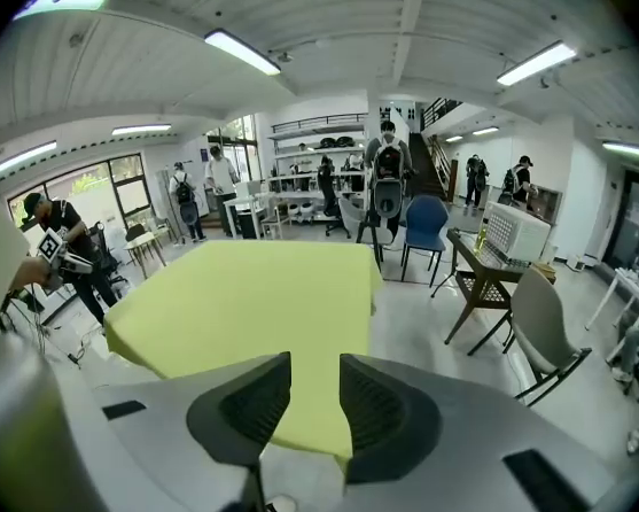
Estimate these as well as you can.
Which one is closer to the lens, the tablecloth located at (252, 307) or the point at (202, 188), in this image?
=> The tablecloth located at (252, 307)
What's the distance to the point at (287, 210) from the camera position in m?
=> 4.50 m
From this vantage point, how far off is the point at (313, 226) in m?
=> 4.19 m
